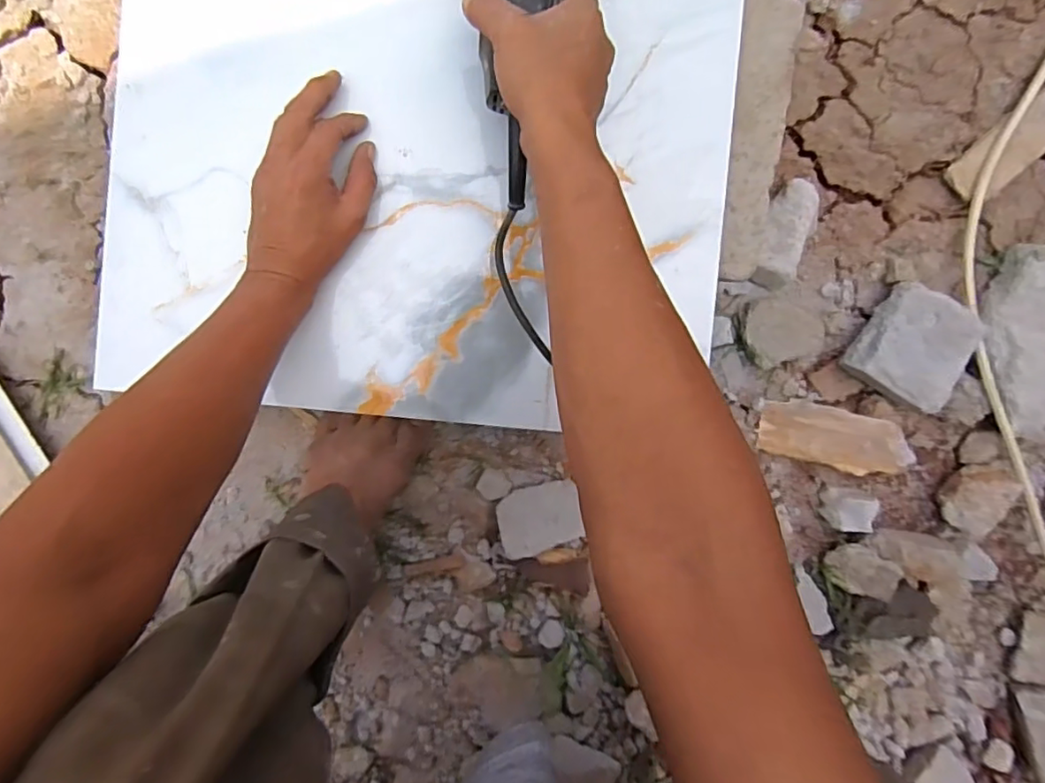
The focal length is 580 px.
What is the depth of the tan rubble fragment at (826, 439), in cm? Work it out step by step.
Endpoints: (758, 420), (915, 459)
Physical size ≈ 16.2 cm
Apparent size = √((915 - 758)² + (459 - 420)²) = 162 px
Depth = focal length · physical size / apparent size = 580 · 16.2 / 162 = 58.0 cm
